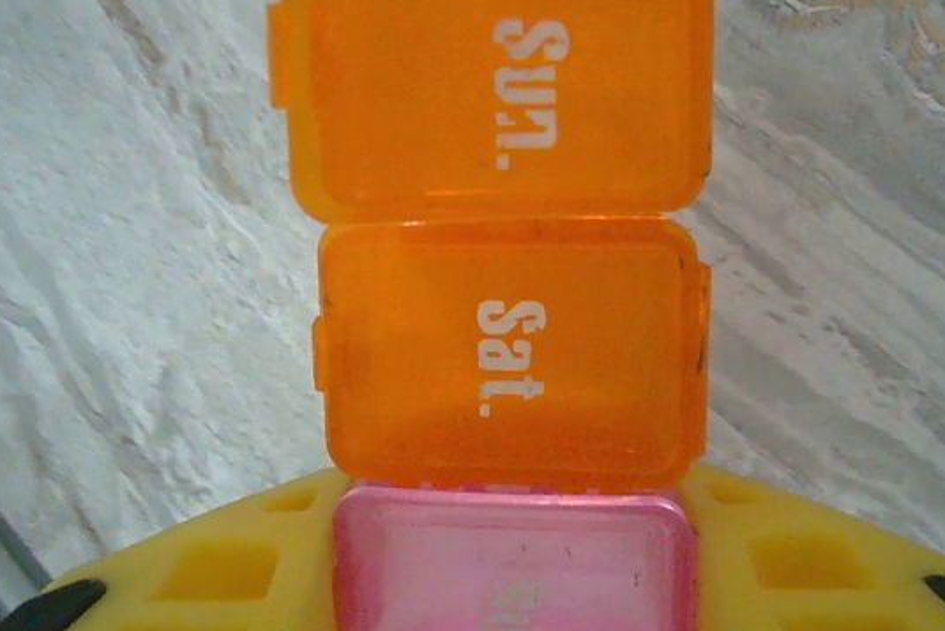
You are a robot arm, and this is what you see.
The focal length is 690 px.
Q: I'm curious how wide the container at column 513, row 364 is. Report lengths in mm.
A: Roughly 27 mm.
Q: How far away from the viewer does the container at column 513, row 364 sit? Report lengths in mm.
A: Roughly 70 mm.
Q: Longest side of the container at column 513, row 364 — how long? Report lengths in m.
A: Roughly 0.040 m.
